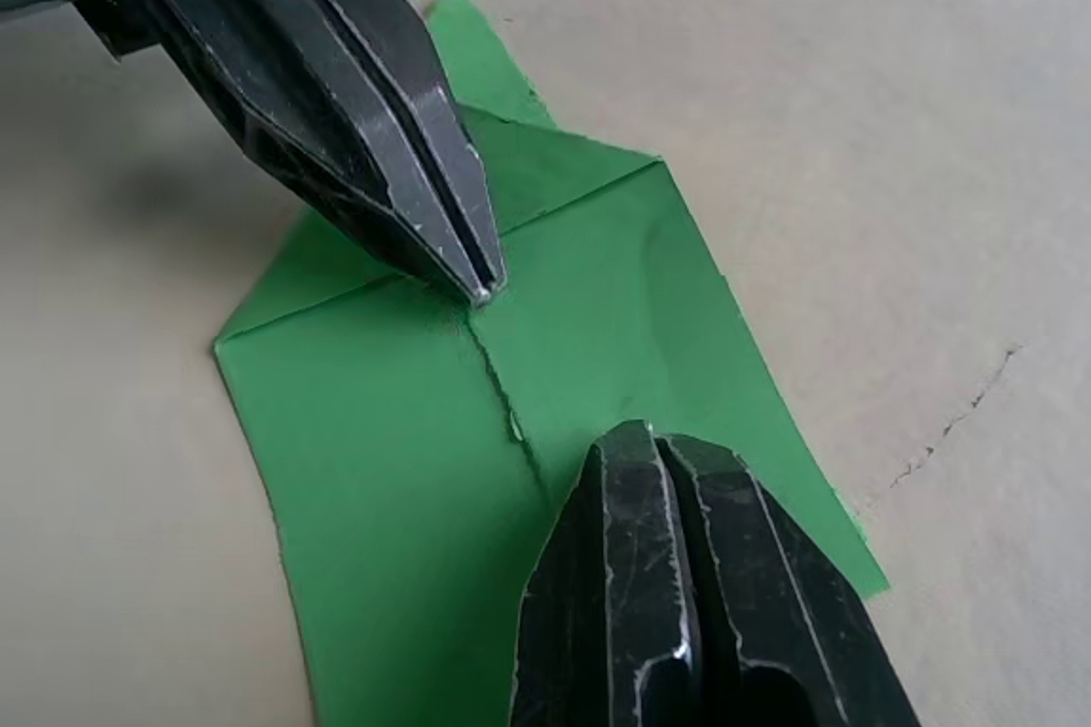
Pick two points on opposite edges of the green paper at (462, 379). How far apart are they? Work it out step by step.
Real span ~ 7.5 cm
Endpoints: (260, 468), (714, 269)
Span in the image = sqrt((714 - 260)**2 + (468 - 269)**2) = 496 px
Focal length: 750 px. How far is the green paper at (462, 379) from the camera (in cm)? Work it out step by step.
Depth = focal length * real span / span in the image = 750 * 7.5 / 496 = 11.3 cm
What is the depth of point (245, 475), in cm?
10.4
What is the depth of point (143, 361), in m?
0.11
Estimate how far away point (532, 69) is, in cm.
14.5
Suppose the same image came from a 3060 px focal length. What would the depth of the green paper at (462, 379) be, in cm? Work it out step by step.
Depth = focal length * real span / span in the image = 3060 * 7.5 / 496 = 46.3 cm
